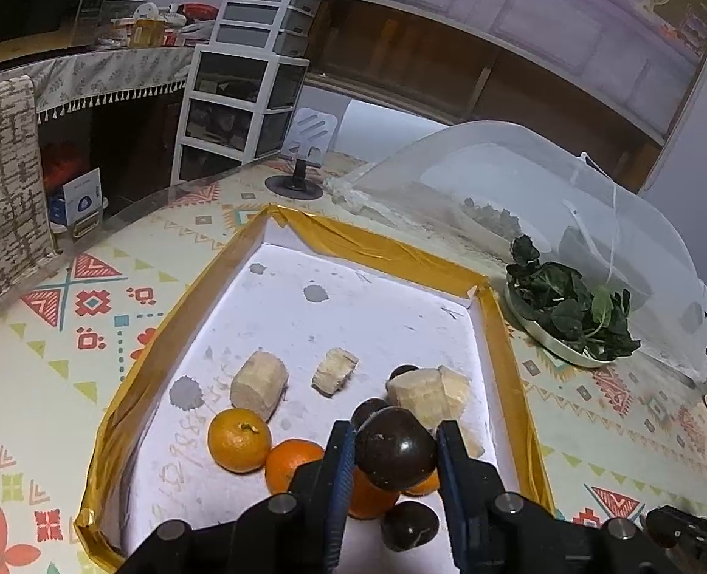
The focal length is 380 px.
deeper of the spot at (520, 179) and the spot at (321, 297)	The spot at (520, 179).
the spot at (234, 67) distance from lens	1.201 m.
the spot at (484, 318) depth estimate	0.330 m.
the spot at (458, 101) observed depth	1.380 m.
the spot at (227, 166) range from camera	1.403 m.
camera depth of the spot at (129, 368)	0.205 m.
